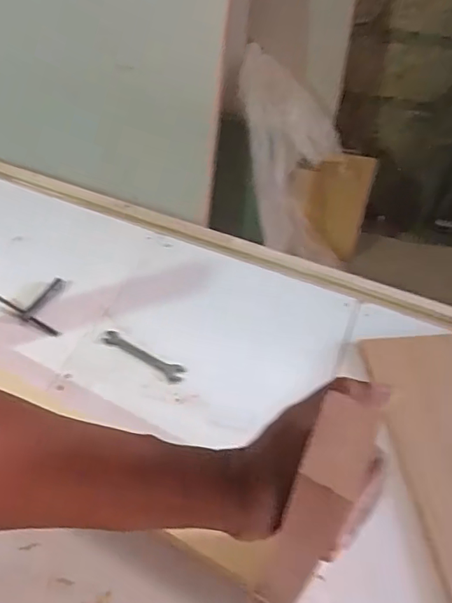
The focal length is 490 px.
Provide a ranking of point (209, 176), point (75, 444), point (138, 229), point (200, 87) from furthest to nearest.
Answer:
point (209, 176) > point (200, 87) > point (138, 229) > point (75, 444)

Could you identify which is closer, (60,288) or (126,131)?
(60,288)

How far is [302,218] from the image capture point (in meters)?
1.920

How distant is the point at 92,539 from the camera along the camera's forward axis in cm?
48.2

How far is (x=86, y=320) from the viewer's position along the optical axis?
64.3cm

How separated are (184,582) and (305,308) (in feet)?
1.145

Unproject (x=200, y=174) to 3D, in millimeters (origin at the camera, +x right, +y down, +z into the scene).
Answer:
(-100, -503, 1897)

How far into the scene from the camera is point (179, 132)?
69.07 inches

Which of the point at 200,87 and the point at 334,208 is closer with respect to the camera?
the point at 200,87

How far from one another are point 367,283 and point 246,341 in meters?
0.206

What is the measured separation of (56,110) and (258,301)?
145.6 cm

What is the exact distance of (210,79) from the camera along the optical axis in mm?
1469

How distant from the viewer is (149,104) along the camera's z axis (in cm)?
167.8

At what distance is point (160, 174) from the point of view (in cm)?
196.4

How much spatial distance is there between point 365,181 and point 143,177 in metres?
0.877

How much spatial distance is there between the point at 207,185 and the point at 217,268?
4.214 ft

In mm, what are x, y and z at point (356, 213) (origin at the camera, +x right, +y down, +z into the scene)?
(483, -329, 1832)

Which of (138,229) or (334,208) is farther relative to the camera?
(334,208)

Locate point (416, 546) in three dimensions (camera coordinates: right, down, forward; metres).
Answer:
(0.180, 0.232, 0.505)

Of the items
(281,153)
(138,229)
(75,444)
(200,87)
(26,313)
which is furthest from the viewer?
(281,153)

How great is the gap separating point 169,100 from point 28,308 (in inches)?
48.37

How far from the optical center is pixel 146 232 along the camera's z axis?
0.759 m

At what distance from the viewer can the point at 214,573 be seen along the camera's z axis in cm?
47.1
